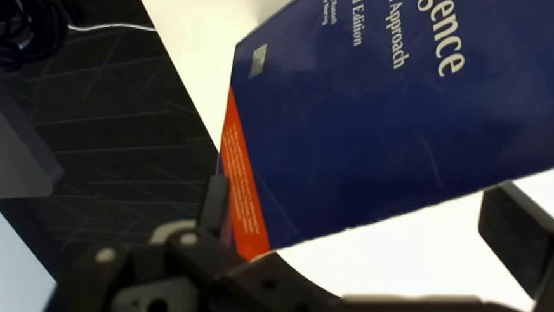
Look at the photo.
Tell me the distance between the camera and the point at x=73, y=234. Give it in feet. Leave out the unit.
8.0
Report the depth value at the point at x=125, y=157. Give it in feet. Leave out the unit.
6.2
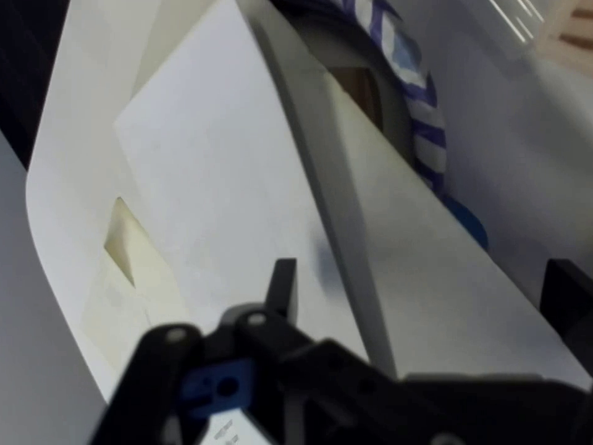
Tell me the distance between the camera and the point at x=84, y=326. Give it in feet. Leave out the unit.
1.3
Report the depth value at the point at x=5, y=62. Give it in feet. Leave out the unit.
7.4
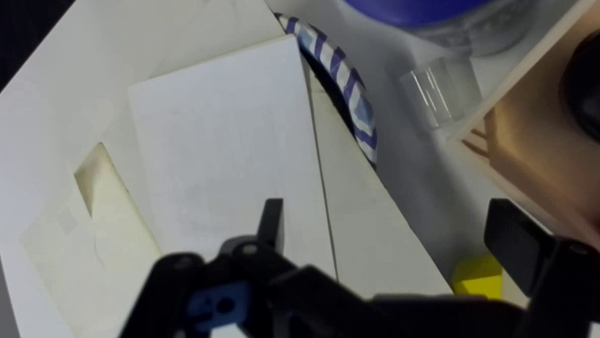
Tell me the distance between the camera and the point at x=477, y=72. Give it in feet. Leave out the unit.
0.6
Report the depth value at the point at x=479, y=307. Give it in feet. Leave out the unit.
0.3
